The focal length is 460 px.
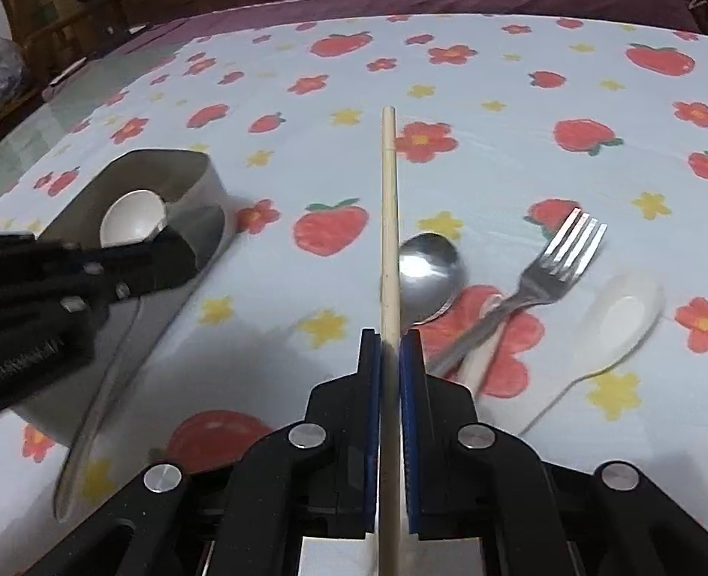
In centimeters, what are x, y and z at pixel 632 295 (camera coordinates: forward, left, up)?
(20.2, -13.9, -0.7)

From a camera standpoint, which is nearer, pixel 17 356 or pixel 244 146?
pixel 17 356

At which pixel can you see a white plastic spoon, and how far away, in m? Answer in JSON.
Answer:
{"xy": [614, 319], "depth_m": 0.200}

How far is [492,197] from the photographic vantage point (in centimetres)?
28.3

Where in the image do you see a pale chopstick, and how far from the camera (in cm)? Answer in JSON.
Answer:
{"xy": [389, 206], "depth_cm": 16.7}

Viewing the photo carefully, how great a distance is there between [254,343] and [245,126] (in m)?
0.264

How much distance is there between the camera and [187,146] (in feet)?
1.416

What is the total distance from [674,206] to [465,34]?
0.348m

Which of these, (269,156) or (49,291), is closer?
(49,291)

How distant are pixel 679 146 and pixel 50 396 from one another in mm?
439

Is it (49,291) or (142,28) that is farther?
(142,28)

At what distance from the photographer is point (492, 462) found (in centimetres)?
7.5

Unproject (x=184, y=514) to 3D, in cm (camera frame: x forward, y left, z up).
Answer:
(6.9, 2.9, -3.9)

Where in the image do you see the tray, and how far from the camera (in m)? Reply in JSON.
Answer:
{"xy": [197, 184], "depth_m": 0.272}

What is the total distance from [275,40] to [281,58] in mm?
98

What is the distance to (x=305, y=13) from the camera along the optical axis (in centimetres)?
106.6

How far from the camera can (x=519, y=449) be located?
7.7cm

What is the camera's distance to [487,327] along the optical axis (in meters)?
0.214

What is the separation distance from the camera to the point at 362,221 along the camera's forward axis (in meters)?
0.295

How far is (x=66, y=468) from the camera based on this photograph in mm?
220
